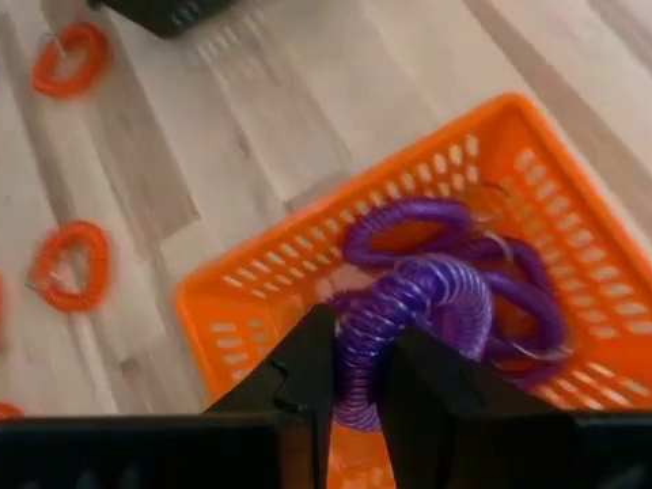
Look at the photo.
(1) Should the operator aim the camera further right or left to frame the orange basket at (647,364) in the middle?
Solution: right
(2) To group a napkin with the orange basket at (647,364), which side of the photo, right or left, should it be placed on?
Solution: right
